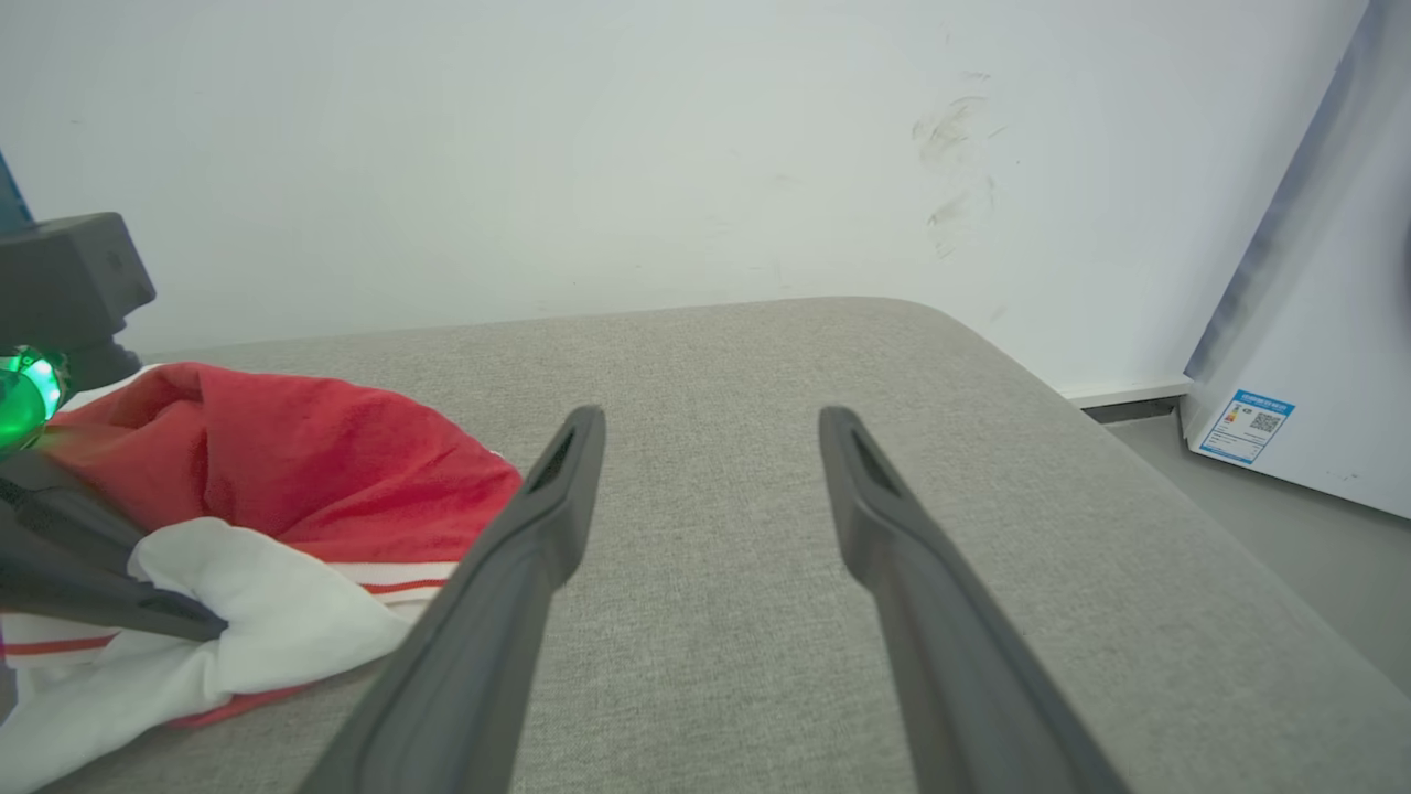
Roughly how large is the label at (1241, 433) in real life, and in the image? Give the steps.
Physical size ≈ 10.4 cm
Edges: (1224, 458), (1267, 398)
Size in the image = sqrt((1267 - 1224)^2 + (458 - 398)^2) = 74 px
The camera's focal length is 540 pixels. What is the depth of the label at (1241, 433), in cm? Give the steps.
Distance from the camera = focal length * physical size / size in the image = 540 * 10.4 / 74 = 75.9 cm
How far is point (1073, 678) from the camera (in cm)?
19.3
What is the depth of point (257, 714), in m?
0.173
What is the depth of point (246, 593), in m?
0.169
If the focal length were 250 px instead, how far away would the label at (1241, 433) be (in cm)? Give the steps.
Distance from the camera = focal length * physical size / size in the image = 250 * 10.4 / 74 = 35.1 cm
